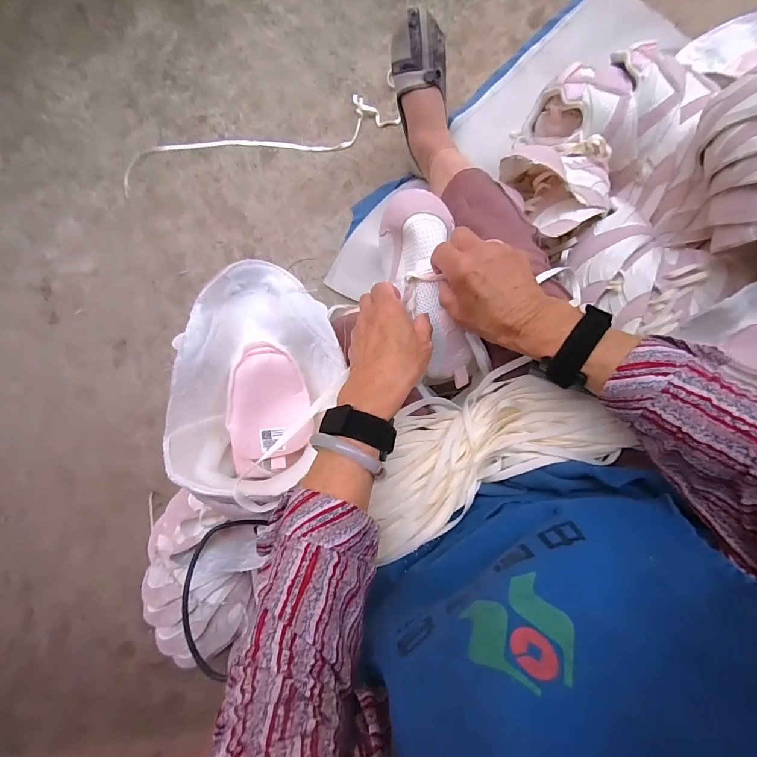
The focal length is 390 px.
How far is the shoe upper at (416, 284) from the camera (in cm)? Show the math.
Edges: (408, 188), (442, 382)
True size ≈ 21.3 cm
Size in the image = √((442 - 408)² + (382 - 188)²) = 197 px
Depth = focal length · true size / size in the image = 390 · 21.3 / 197 = 42.2 cm
